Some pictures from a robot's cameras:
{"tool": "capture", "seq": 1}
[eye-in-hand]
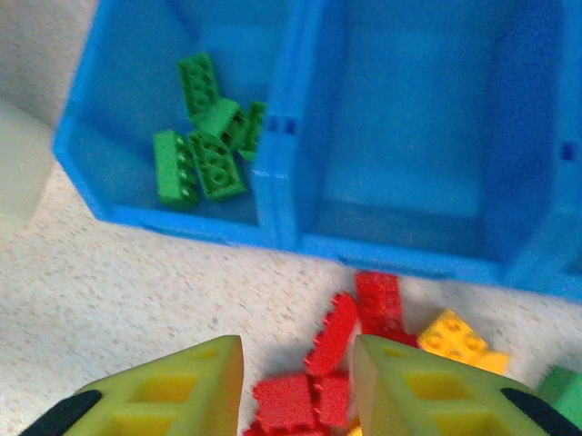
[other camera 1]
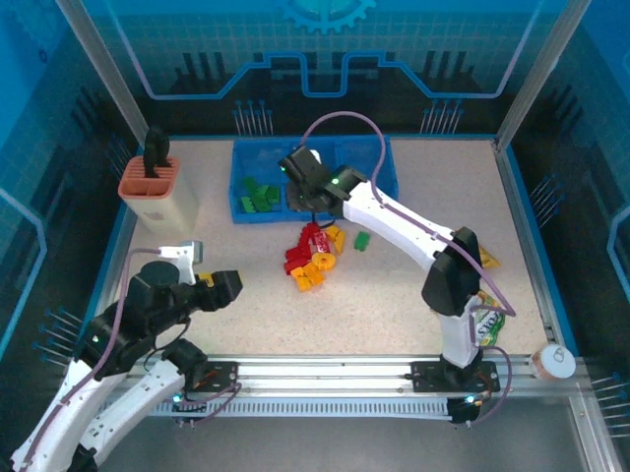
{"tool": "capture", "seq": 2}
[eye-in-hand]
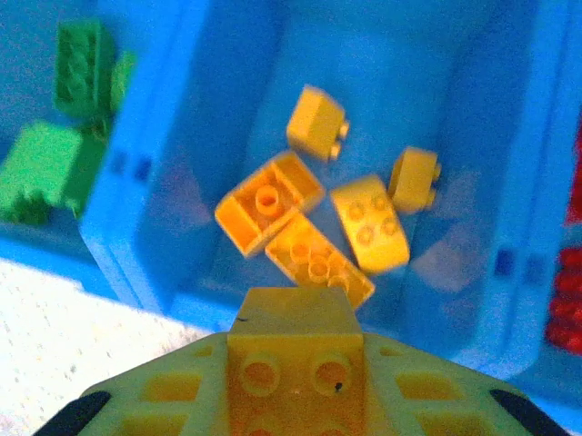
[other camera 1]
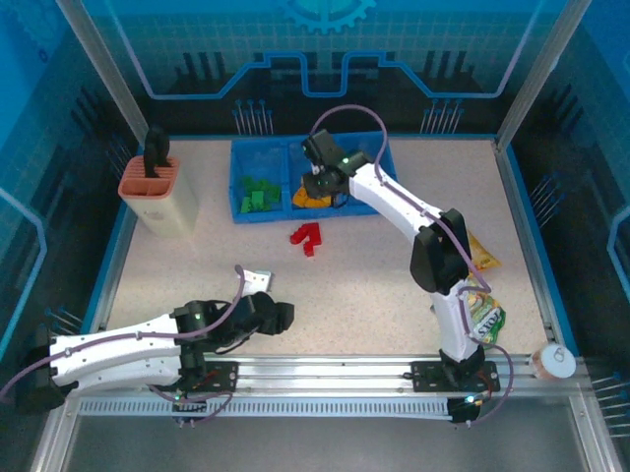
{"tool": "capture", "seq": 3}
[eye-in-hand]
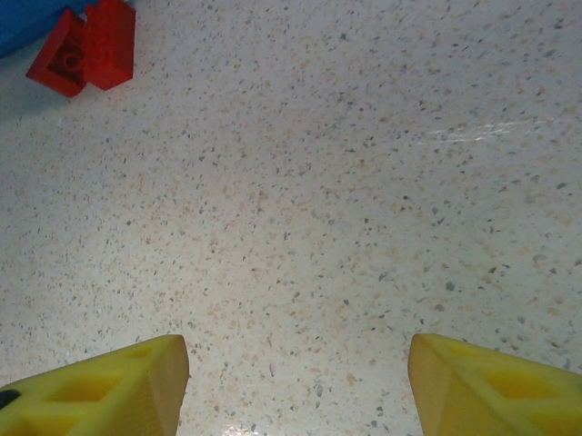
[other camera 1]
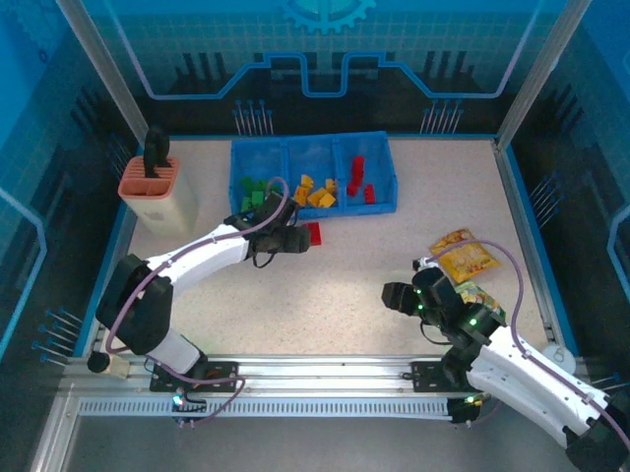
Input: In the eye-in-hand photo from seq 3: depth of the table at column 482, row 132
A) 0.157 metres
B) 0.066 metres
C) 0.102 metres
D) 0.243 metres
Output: A
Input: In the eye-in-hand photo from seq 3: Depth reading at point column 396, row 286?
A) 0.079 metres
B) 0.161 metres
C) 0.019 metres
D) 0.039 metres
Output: B
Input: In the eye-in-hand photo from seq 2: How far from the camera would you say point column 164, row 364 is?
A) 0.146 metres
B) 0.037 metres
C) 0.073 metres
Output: C
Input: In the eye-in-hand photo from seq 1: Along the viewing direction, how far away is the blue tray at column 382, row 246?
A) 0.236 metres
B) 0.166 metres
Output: A
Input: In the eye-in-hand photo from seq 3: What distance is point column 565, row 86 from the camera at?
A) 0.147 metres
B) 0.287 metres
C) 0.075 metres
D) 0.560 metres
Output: A
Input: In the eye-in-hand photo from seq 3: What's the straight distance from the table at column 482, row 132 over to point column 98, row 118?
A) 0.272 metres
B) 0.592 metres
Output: A
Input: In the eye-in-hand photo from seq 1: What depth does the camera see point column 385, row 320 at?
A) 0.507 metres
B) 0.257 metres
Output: B
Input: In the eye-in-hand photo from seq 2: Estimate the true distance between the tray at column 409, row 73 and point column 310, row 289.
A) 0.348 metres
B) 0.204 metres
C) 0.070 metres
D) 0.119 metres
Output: B
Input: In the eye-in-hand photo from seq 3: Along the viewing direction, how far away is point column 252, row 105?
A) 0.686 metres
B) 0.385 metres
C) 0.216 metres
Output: C
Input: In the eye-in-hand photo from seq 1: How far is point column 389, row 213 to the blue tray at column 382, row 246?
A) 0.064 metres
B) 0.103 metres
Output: A
